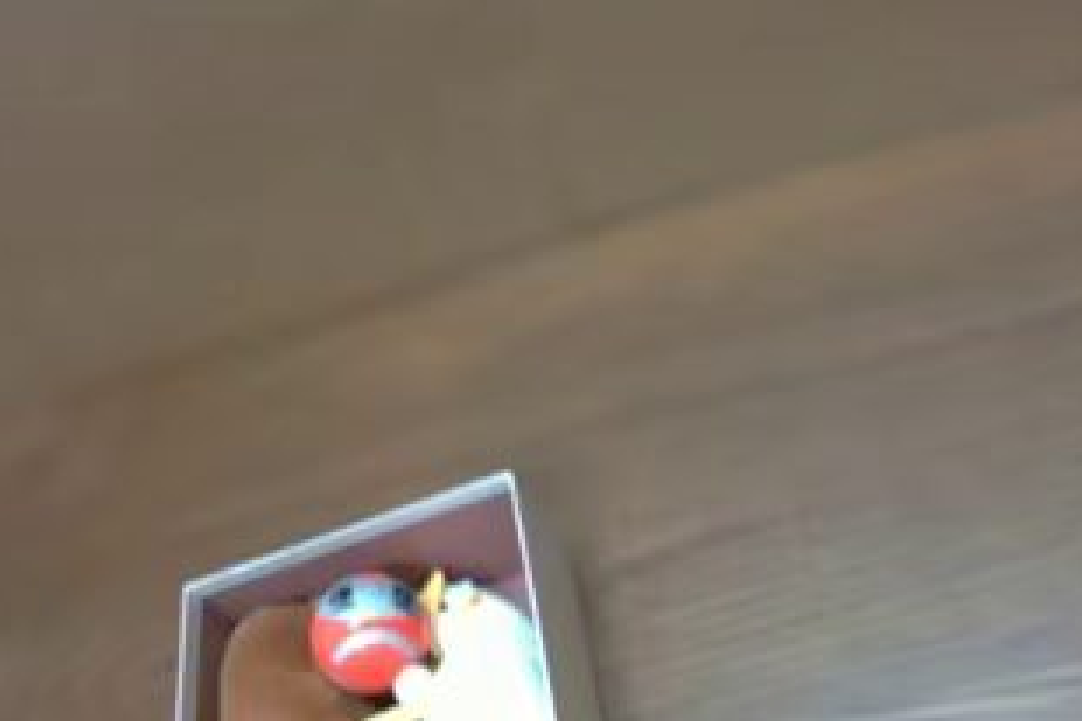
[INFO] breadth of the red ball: 5.7 cm.
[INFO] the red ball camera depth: 55.4 cm.
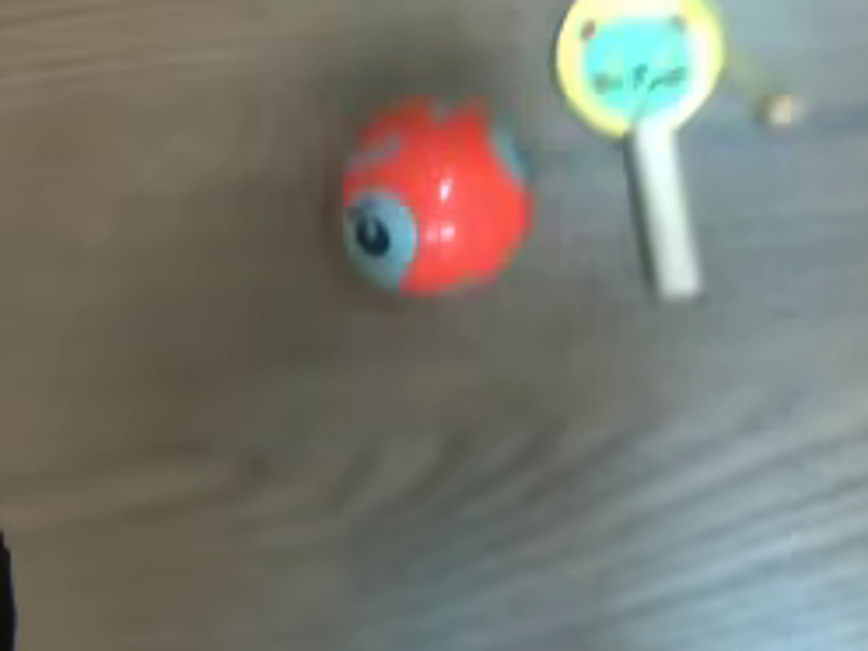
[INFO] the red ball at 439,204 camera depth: 31.6 cm.
